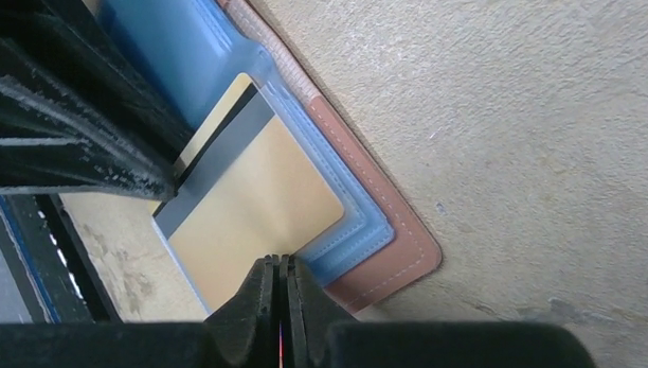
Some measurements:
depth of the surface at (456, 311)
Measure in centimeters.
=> 13.0
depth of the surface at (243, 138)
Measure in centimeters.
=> 15.1
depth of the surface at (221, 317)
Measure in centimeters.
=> 9.1
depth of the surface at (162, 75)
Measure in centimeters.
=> 16.4
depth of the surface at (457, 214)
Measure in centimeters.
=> 12.2
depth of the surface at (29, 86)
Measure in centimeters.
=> 12.9
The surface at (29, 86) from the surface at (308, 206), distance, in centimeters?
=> 9.2
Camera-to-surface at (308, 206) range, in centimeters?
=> 14.6
